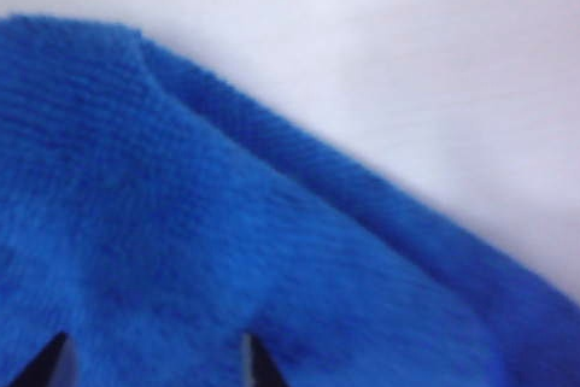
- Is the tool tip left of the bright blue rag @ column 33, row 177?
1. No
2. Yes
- 1
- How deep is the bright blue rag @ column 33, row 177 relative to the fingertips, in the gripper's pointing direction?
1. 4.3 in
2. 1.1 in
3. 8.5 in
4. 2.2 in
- 2
